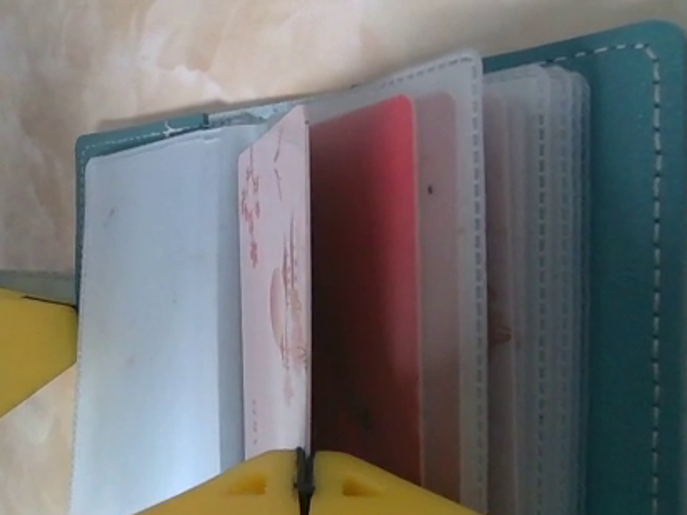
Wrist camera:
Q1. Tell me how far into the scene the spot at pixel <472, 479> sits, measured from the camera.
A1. It's about 0.093 m away.

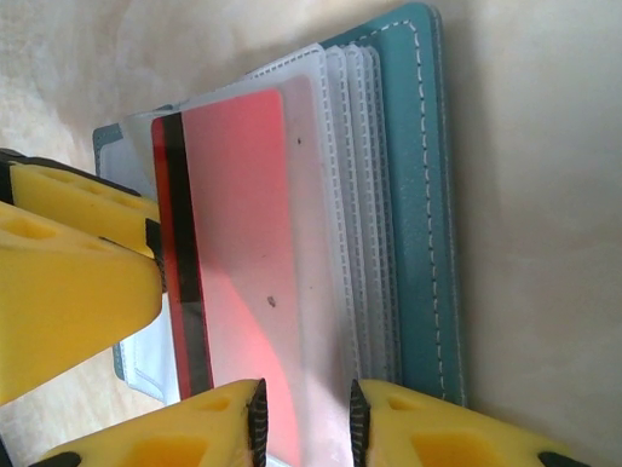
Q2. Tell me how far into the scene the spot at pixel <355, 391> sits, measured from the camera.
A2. It's about 0.087 m away.

